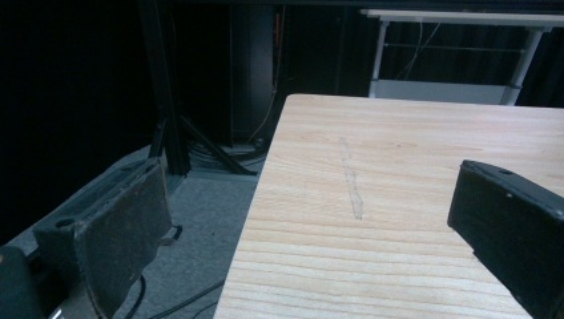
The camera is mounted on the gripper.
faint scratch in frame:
YES
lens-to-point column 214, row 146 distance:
50.9 inches
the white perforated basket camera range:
Not in this picture
